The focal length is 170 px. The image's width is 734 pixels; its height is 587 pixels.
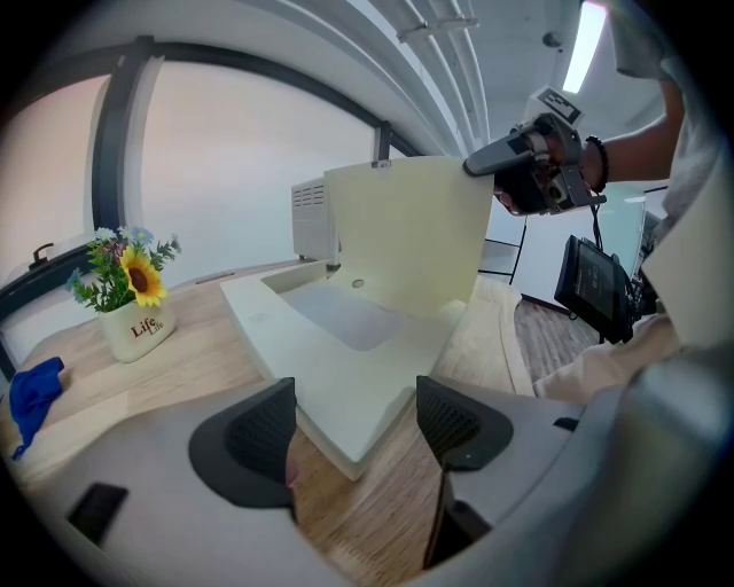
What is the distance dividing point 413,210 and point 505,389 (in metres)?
0.263

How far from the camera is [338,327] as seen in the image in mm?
187

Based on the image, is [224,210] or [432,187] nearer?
[432,187]

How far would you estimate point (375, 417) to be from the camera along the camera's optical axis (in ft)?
0.263

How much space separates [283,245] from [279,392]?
3.248 feet

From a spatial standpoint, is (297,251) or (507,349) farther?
(297,251)

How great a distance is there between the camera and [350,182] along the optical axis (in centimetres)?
27.7

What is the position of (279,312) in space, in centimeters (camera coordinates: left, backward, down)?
(7.3, -14.1, 1.6)

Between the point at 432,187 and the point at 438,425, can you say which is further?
the point at 432,187

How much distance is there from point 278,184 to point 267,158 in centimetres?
14.0

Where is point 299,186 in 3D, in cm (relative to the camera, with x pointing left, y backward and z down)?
(20.5, -49.0, -35.2)

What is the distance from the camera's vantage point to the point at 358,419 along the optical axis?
7.9 cm

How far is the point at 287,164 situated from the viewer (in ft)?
2.456

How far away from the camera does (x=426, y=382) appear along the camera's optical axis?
0.258 feet

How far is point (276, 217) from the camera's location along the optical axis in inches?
32.28

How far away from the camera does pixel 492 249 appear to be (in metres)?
2.138

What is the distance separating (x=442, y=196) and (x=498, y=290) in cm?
41.9
